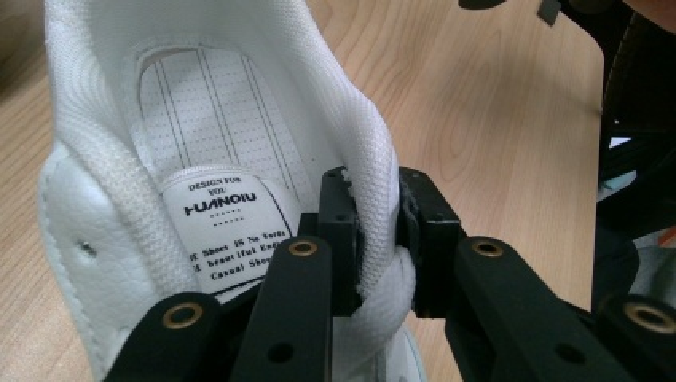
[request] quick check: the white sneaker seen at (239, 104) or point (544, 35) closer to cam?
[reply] The white sneaker seen at (239, 104)
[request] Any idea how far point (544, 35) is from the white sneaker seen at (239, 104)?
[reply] 0.314 m
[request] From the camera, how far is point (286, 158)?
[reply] 0.155 m
